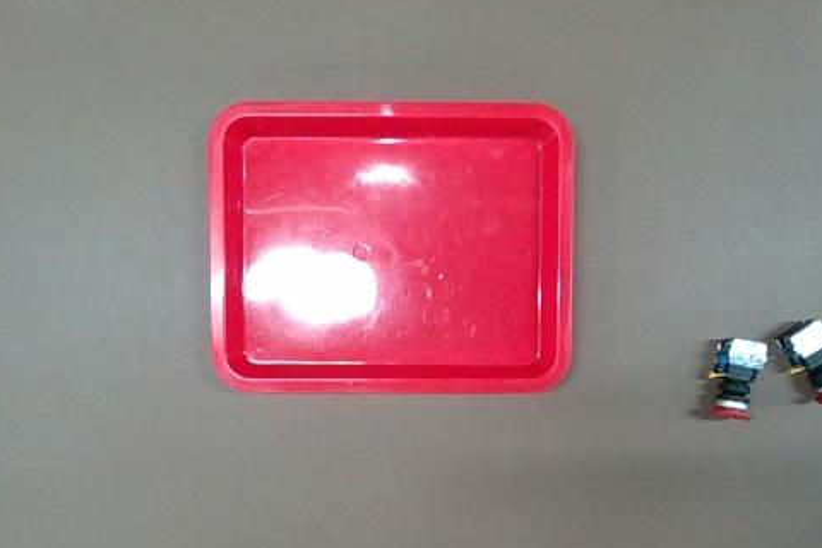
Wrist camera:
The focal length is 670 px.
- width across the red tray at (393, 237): 0.33 m.
